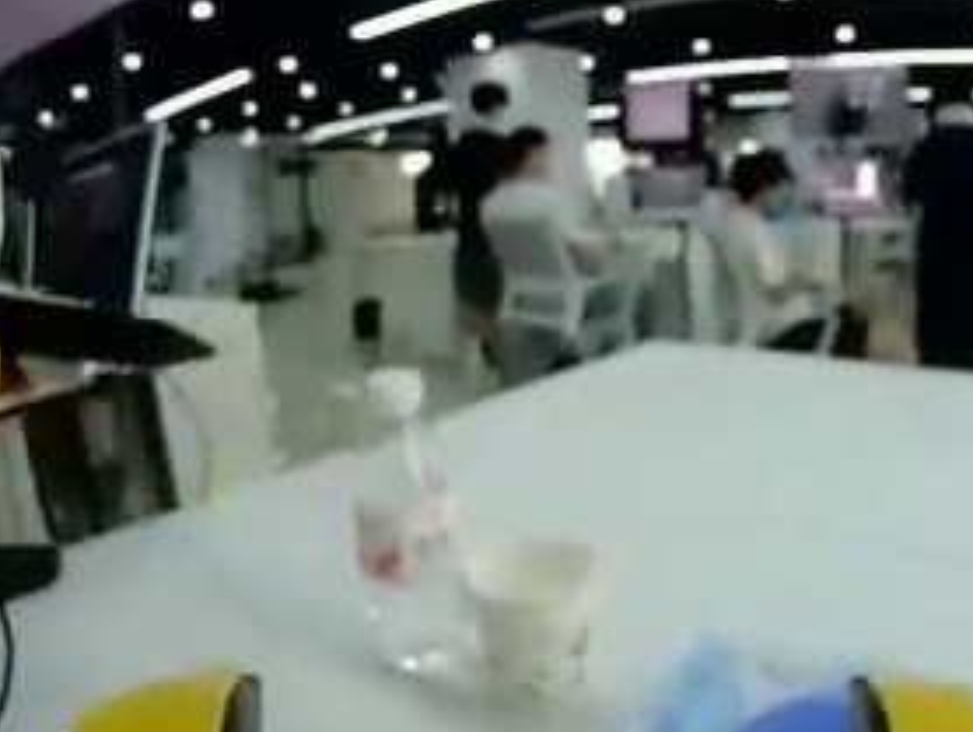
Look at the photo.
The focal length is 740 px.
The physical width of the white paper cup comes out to 6 cm.
